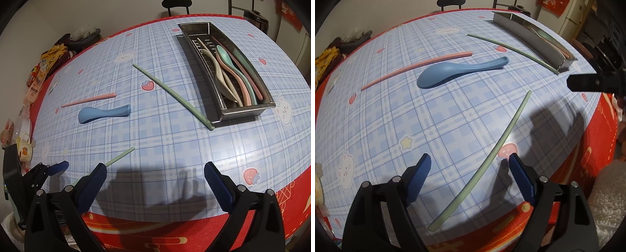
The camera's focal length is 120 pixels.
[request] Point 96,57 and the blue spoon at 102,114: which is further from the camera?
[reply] Point 96,57
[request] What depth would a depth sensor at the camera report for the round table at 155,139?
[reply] 0.178 m
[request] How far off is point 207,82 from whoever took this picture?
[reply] 0.183 m
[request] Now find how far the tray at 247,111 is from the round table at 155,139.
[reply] 0.136 m
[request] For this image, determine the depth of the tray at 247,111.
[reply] 0.117 m
